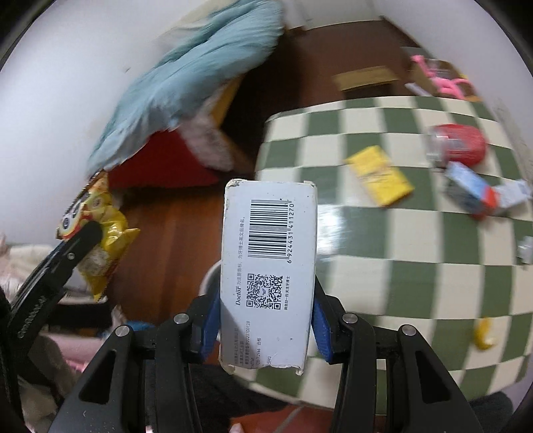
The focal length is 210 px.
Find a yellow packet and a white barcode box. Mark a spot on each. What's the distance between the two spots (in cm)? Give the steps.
Yellow packet: pixel (380, 177), depth ≈ 25.9 cm
White barcode box: pixel (270, 266), depth ≈ 9.2 cm
Difference in the image plane ≈ 18.7 cm
Depth difference = 25.9 - 9.2 = 16.7 cm
Straight-line distance = sqrt(difference in the image plane^2 + depth difference^2) = sqrt(18.7^2 + 16.7^2) = 25.1 cm
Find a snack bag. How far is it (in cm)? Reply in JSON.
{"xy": [114, 237], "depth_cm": 13.3}
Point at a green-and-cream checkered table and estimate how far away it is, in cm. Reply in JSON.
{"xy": [383, 283], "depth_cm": 22.5}
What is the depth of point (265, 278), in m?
0.09
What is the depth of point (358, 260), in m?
0.25
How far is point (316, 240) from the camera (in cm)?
9.2
